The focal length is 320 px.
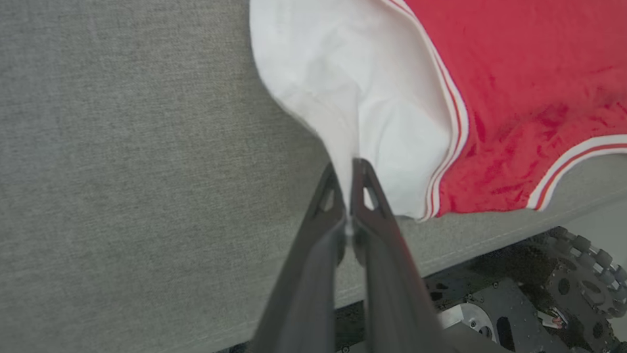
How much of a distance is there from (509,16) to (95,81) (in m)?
0.24

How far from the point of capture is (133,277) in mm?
161

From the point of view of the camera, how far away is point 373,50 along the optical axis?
0.16 m

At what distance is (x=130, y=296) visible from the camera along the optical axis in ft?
0.53

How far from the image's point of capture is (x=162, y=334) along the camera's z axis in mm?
169

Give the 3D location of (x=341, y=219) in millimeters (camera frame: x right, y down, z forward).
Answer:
(7, 11, 80)

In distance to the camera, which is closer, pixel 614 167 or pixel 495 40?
pixel 495 40

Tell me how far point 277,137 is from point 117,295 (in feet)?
0.35

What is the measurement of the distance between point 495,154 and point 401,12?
4.22 inches

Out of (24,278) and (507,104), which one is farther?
(507,104)

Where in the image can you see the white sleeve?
(337, 71)

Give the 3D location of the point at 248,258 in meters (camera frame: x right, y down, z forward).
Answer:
(-0.034, 0.042, 0.175)

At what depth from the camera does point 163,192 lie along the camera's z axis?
0.519 feet

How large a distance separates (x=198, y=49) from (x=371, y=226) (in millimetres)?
126

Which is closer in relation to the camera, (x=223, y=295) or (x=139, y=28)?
(x=139, y=28)

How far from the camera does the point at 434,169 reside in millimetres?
168

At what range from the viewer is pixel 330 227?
3.06 inches

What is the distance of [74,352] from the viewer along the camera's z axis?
0.16 meters
